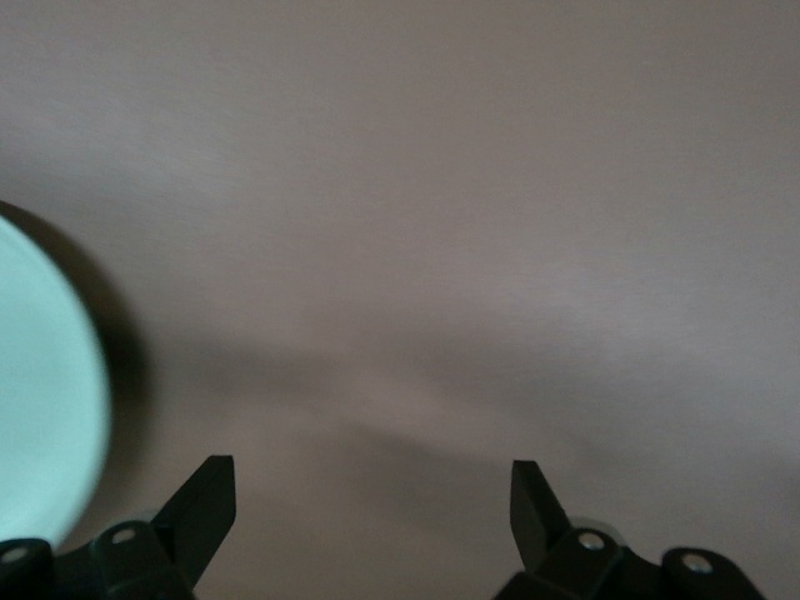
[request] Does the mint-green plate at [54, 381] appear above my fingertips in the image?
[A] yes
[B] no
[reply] [A]
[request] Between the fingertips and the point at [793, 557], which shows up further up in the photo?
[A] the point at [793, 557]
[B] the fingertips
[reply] [B]
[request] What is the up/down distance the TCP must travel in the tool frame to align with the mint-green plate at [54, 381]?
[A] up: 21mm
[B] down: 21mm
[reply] [A]
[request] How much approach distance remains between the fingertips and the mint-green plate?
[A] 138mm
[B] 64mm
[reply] [B]
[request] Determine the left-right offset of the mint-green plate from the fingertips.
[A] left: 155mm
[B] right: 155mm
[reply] [A]
